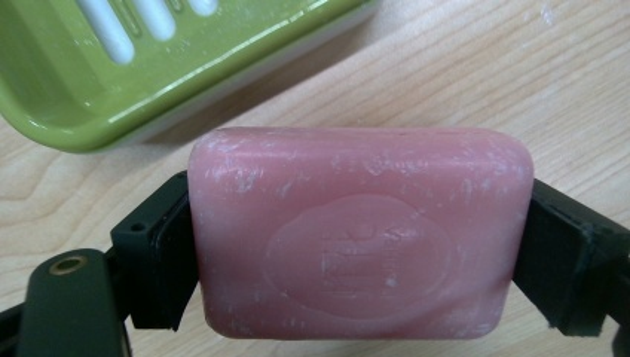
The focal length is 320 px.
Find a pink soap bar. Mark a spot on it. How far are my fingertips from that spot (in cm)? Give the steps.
Where the fingertips would meet: pixel (343, 184), depth ≈ 11.2 cm
Pink soap bar: pixel (360, 222), depth ≈ 6.2 cm
Forward = object depth - fingertip depth = 6.2 - 11.2 = -5.0 cm
Right of the fingertips ≈ -0.1 cm
Down from the fingertips ≈ 0.6 cm
Straight-line distance = √(forward² + right² + down²) = √((-5.0)² + (-0.1)² + 0.6²) = 5.0 cm
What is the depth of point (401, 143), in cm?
6.2
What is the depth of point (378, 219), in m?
0.062
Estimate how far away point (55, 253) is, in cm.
13.9
